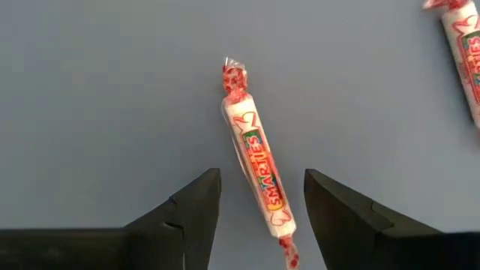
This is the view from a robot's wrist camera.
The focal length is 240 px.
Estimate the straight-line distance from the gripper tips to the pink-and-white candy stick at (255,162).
The gap is 1.2 cm.
